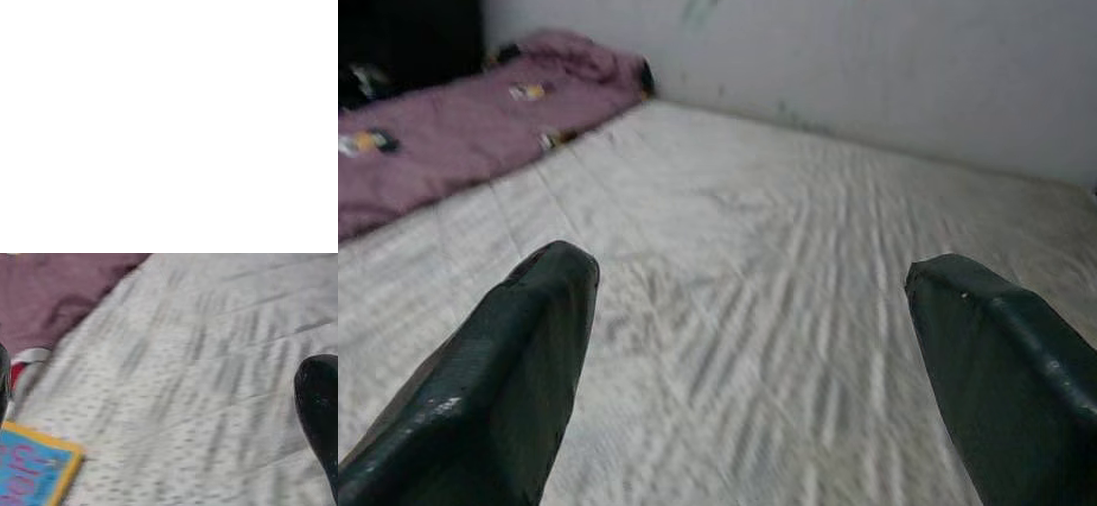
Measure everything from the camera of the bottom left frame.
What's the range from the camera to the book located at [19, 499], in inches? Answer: 18.3
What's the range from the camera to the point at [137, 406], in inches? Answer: 23.2
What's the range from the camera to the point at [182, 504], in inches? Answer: 19.1
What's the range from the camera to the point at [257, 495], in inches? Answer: 19.6
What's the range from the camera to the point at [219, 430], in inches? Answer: 22.2
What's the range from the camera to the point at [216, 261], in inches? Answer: 36.0
